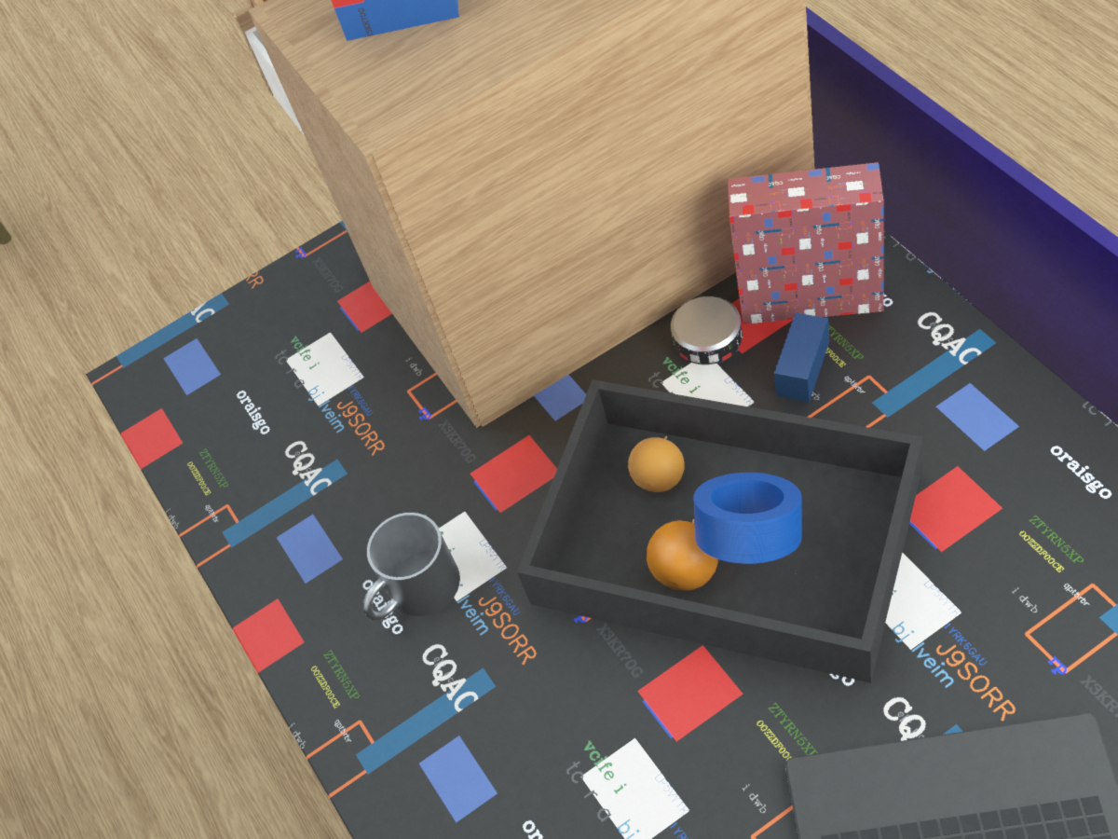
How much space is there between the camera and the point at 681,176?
5.365ft

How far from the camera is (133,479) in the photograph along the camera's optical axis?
2590 mm

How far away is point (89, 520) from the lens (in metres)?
2.555

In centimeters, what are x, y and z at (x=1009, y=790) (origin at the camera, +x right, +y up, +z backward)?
(43.3, -35.6, -137.5)

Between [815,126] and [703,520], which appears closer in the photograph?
[703,520]

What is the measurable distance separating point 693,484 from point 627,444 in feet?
0.325

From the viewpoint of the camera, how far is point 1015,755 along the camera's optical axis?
4.570ft

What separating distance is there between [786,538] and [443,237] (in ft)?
1.551

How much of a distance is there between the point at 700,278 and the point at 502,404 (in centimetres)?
29.3

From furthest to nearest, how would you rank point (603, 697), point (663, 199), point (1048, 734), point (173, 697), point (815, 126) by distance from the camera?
point (173, 697), point (815, 126), point (663, 199), point (603, 697), point (1048, 734)

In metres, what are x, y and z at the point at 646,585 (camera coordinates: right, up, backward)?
(0.096, -0.184, -1.582)

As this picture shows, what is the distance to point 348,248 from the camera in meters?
1.964

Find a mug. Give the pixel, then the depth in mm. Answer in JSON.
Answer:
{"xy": [407, 557], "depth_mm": 1658}

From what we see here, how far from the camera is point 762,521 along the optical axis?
4.725 ft

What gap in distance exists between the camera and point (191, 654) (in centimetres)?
235.8

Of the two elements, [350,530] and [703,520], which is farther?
[350,530]

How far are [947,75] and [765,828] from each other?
1.828 metres

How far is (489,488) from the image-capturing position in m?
1.697
